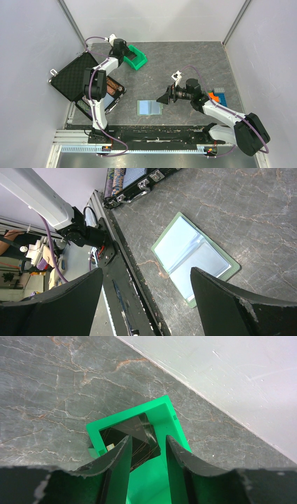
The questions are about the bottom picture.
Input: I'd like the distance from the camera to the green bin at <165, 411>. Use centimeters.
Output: approx. 22 cm
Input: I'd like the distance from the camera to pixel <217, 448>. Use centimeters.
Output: approx. 37 cm
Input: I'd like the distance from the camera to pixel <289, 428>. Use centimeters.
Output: approx. 39 cm
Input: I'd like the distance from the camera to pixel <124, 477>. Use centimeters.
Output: approx. 10 cm
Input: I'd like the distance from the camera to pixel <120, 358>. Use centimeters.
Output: approx. 28 cm
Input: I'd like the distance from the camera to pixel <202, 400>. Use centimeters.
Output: approx. 37 cm
